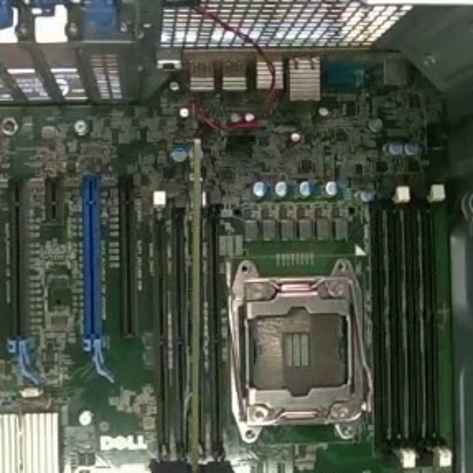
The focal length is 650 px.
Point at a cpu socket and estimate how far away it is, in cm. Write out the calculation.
Location: (297, 328)
Edge pixels: (297, 277), (302, 422)
Size in the image = sqrt((302 - 297)^2 + (422 - 277)^2) = 145 px
Physical size: about 8.2 cm
Distance = focal length * physical size / size in the image = 650 * 8.2 / 145 = 36.8 cm
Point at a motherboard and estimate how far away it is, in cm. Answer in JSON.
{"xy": [84, 320], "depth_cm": 36.3}
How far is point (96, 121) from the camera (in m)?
0.37
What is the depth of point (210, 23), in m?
0.30
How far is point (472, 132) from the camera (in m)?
0.34
